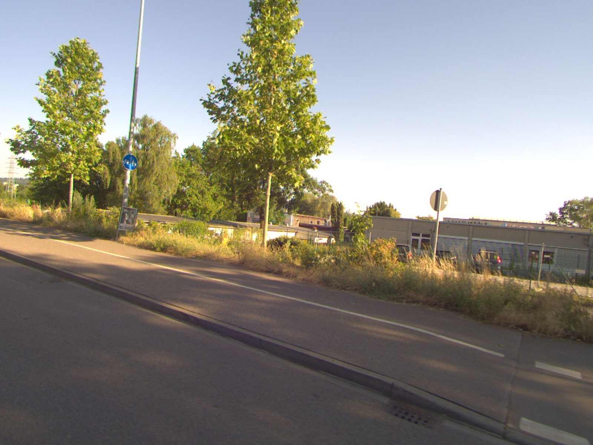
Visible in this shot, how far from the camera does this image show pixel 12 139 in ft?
55.2

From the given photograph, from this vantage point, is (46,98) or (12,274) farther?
(46,98)

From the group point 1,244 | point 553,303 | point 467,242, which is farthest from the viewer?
point 467,242

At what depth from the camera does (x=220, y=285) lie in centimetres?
747

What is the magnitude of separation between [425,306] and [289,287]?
2.86 m

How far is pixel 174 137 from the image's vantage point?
5722cm

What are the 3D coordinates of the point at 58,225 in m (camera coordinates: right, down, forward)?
(-10.46, 0.13, 16.31)

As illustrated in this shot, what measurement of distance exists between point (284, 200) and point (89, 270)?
120 feet

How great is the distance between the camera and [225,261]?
10.7 metres

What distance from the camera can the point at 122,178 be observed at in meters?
54.0

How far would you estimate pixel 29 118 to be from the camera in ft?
58.1

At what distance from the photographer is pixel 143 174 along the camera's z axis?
57.0m

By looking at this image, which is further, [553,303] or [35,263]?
[35,263]

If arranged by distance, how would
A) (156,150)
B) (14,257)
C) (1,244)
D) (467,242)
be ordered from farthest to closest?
(156,150) > (467,242) > (1,244) > (14,257)

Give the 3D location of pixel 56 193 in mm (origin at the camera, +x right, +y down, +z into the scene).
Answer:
(-39437, -4490, 61178)

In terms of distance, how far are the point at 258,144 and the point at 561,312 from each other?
8.08m

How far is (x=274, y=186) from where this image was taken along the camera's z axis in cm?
1309

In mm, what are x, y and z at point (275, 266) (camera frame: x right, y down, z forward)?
(-542, 1123, 9599)

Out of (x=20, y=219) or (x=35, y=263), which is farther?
(x=20, y=219)

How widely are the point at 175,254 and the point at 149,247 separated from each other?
131 cm

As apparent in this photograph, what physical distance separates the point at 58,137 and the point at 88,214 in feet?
12.8

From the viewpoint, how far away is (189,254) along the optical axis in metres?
11.2

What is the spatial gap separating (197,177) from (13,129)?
1883 inches
